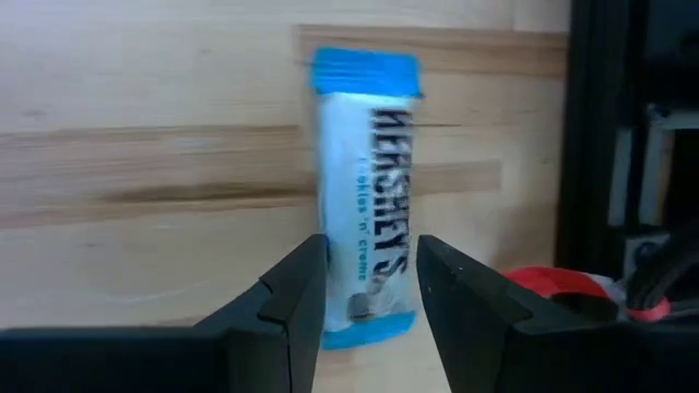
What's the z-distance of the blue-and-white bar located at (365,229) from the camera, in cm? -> ~10.6 centimetres.
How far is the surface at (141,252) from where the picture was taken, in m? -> ~0.107 metres.
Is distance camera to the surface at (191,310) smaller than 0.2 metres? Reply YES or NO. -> YES.
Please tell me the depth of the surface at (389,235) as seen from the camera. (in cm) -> ~10.8 centimetres.
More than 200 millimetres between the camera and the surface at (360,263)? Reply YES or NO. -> NO.
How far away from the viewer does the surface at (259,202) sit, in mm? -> ~113 millimetres.
